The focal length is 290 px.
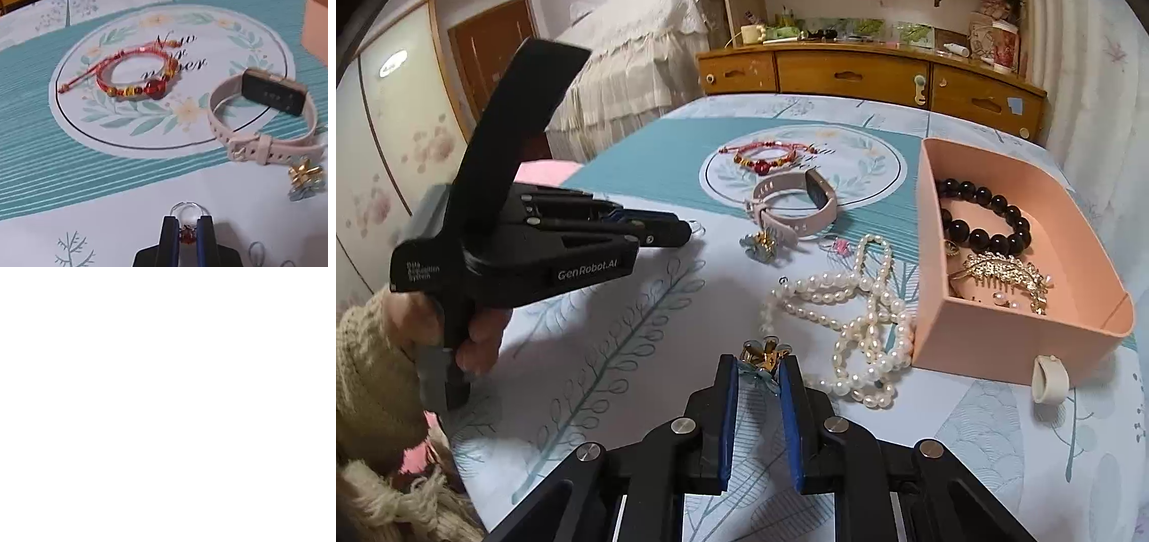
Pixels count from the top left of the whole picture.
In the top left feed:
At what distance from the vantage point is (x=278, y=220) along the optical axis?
13.1cm

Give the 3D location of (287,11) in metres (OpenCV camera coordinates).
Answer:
(0.133, -0.137, 0.274)

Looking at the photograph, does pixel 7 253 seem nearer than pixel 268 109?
Yes

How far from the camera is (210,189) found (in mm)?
149

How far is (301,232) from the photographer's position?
12.4cm

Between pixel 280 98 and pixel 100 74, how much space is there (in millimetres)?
137

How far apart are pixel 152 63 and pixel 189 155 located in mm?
98

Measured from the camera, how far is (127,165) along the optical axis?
16.7cm

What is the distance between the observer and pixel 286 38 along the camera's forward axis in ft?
0.776

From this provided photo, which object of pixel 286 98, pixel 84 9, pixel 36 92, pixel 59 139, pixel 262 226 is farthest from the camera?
pixel 84 9

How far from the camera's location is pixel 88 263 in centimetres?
13.0

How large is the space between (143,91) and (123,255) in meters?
0.110

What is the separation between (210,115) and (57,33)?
0.738 feet

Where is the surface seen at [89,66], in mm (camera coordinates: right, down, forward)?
(-66, -58, 241)

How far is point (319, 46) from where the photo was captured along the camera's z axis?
0.672 feet

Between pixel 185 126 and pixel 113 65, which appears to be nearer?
pixel 185 126

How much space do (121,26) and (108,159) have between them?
0.170 m

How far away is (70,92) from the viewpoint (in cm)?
22.1

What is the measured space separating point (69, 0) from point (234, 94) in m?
0.309

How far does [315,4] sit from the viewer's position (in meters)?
0.186

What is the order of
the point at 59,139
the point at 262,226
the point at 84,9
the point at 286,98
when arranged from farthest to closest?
the point at 84,9 → the point at 59,139 → the point at 286,98 → the point at 262,226

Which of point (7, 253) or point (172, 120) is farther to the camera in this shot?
point (172, 120)

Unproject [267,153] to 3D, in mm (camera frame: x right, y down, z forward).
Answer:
(54, 10, 144)
